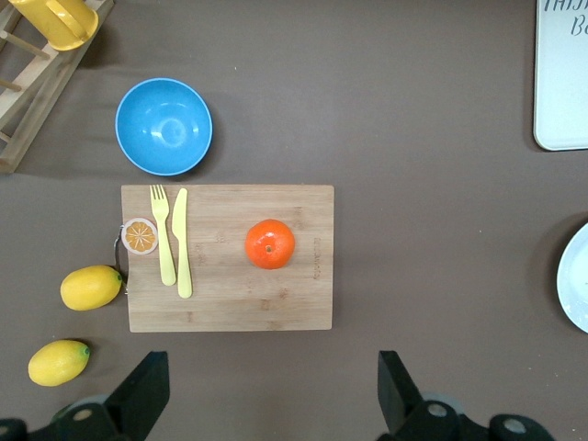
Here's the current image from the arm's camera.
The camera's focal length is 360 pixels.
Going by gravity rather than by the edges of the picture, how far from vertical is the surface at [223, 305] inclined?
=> approx. 89 deg
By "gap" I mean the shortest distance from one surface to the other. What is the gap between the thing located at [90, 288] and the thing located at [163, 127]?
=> approx. 16.0 centimetres
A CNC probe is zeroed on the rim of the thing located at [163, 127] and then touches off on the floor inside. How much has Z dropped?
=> approx. 4.1 centimetres
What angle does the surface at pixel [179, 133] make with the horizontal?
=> approx. 2 deg
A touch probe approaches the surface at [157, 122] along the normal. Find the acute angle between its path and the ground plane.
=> approx. 68 deg
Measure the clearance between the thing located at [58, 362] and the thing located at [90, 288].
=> approx. 6.2 centimetres
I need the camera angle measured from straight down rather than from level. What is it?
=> approx. 7 deg
